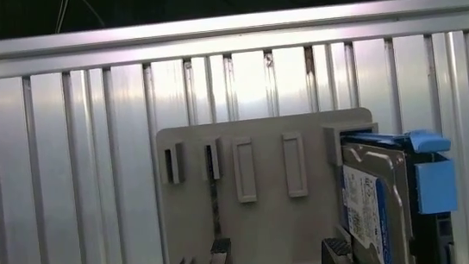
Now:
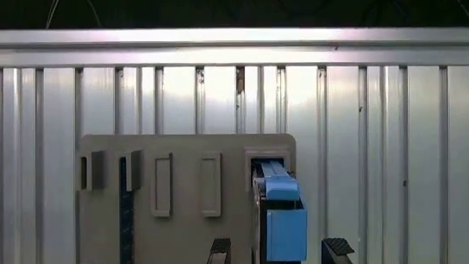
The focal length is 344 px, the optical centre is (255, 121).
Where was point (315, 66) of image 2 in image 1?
[382, 38]
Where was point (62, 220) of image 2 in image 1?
[144, 218]
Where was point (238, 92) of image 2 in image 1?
[307, 72]
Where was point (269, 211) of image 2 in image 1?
[418, 165]
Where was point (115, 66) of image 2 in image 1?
[182, 58]
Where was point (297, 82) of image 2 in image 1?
[365, 56]
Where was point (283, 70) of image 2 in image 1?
[349, 46]
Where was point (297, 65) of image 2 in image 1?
[363, 39]
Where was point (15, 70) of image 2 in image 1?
[81, 72]
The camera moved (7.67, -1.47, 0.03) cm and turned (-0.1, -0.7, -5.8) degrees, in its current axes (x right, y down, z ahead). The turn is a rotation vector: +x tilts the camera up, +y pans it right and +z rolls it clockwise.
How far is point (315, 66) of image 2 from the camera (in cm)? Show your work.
Match in image 1: (382, 38)
Lens distortion: small
With the camera's turn undone = (382, 38) rotated by (0.1, 0.7, 5.8) degrees = (395, 51)
Disparity in x = 395 - 315 = 80 px
Pixels from centre = 395 - 255 = 140 px
Depth = (focal length · move right - pixels from centre · move ahead) / disparity = (344 · 7.67 - 140 · 0.03) / 80 = (2638.48 - 4.2) / 80 = 2634.28 / 80 = 32.9 cm
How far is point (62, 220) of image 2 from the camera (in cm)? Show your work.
Match in image 1: (144, 218)
Lens distortion: small
With the camera's turn undone = (144, 218) rotated by (0.1, 0.7, 5.8) degrees = (140, 206)
Disparity in x = 140 - 62 = 78 px
Pixels from centre = 140 - 255 = -115 px
Depth = (focal length · move right - pixels from centre · move ahead) / disparity = (344 · 7.67 - (-115) · 0.03) / 78 = (2638.48 - (-3.45)) / 78 = 2641.93 / 78 = 33.9 cm
